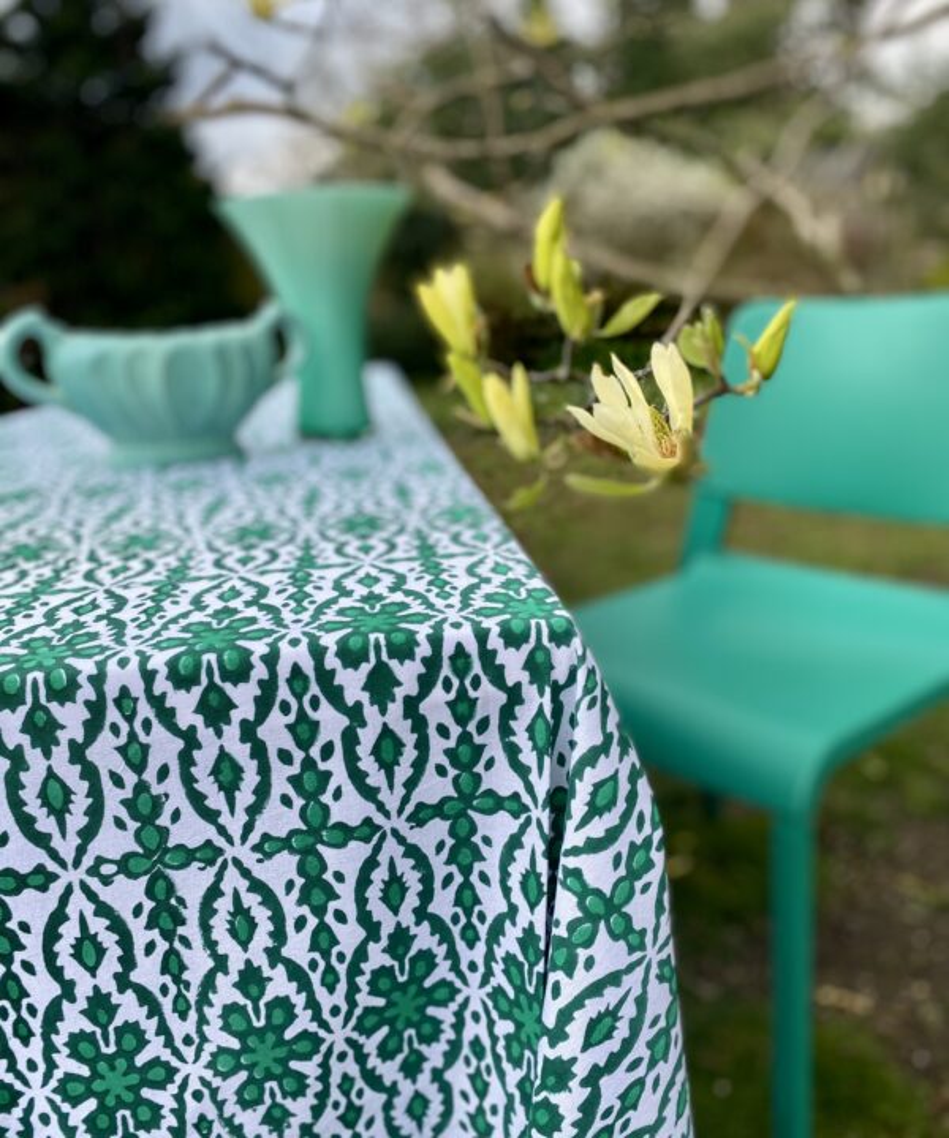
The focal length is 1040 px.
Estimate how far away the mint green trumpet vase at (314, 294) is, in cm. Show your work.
Endpoints: (319, 186), (319, 439)
True size ≈ 27.5 cm
Size in pixels = 439 − 186 = 253 px
Distance from the camera = focal length × true size / size in pixels = 1040 × 27.5 / 253 = 113.0 cm
